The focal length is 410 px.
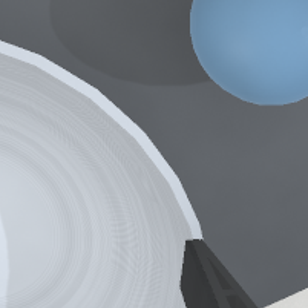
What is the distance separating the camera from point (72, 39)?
161mm

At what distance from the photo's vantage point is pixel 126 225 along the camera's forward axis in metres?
0.167

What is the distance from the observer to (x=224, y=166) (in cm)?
18.9

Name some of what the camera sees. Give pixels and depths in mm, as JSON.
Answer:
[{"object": "ball", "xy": [267, 26], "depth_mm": 116}, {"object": "bowl", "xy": [2, 216], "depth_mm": 177}]

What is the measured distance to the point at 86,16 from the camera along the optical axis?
15.9 centimetres

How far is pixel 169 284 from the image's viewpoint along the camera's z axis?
0.507 ft

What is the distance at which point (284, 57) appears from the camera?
119 millimetres

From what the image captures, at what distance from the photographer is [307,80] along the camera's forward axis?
0.126 m

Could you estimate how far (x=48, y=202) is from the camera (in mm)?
178
